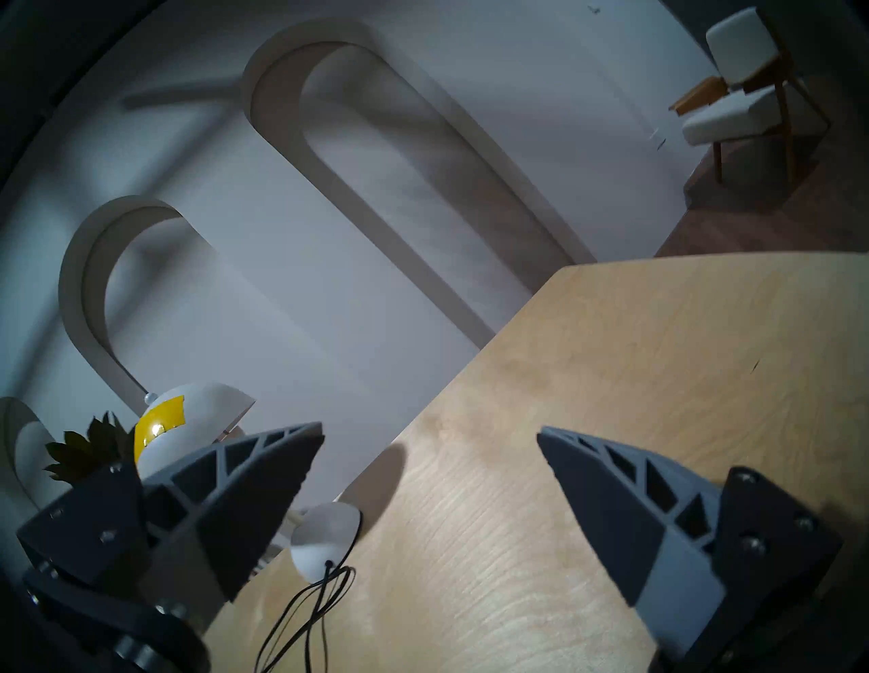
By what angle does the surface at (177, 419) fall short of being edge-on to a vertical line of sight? approx. 33°
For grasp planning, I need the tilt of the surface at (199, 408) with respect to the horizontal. approx. 69°
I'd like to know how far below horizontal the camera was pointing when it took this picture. approx. 13°
